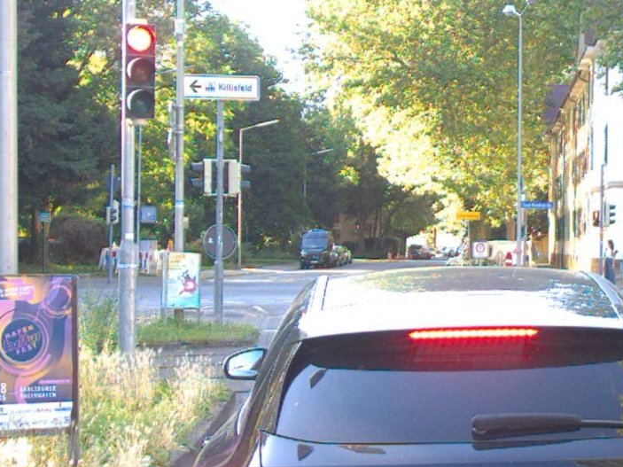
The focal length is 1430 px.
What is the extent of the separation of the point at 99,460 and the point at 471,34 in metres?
55.0

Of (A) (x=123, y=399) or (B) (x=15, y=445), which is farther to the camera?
(A) (x=123, y=399)

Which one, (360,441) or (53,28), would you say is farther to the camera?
(53,28)

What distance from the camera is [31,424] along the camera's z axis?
8402 millimetres

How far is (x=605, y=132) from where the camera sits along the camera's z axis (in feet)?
205

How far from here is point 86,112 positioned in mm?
62913

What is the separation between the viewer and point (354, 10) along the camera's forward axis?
65.4 m

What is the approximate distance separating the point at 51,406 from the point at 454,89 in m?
55.1

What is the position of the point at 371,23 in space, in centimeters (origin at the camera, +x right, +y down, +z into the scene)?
(260, -855, 6138)

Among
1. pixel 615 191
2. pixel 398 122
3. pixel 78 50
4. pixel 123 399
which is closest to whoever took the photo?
pixel 123 399

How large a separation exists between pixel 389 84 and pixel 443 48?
219 inches

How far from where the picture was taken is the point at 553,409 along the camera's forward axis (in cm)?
381

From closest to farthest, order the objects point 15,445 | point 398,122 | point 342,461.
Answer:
point 342,461, point 15,445, point 398,122

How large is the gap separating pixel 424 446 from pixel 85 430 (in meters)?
6.90

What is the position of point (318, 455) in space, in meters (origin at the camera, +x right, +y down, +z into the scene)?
(0.02, 0.55, 3.73)

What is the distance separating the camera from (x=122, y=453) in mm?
8317

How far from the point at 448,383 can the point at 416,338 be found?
0.18 metres

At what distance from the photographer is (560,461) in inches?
145

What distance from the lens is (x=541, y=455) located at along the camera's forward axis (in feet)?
11.9

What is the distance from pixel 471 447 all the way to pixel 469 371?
279 mm

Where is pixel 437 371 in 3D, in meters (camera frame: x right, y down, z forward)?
(0.35, 0.36, 3.92)

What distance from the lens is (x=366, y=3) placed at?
64.9 metres

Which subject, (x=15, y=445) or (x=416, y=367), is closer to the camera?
(x=416, y=367)
